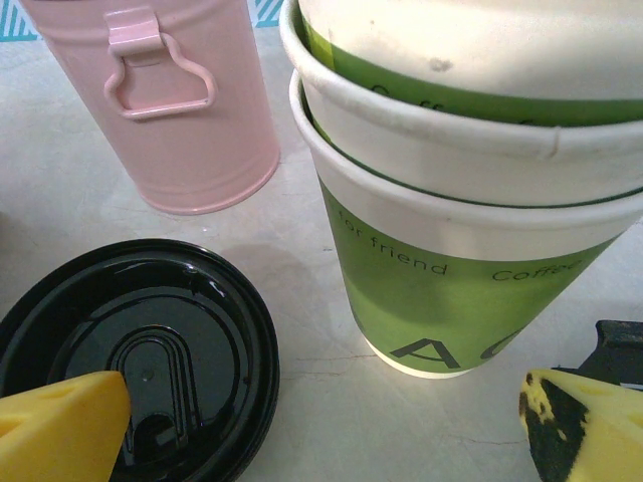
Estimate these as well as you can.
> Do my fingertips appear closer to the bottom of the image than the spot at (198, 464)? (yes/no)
no
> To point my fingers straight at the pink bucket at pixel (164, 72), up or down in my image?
up
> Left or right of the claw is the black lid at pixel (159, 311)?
left
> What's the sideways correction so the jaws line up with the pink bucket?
63 mm left
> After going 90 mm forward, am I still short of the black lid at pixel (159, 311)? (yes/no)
no
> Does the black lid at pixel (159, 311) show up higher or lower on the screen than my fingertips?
higher
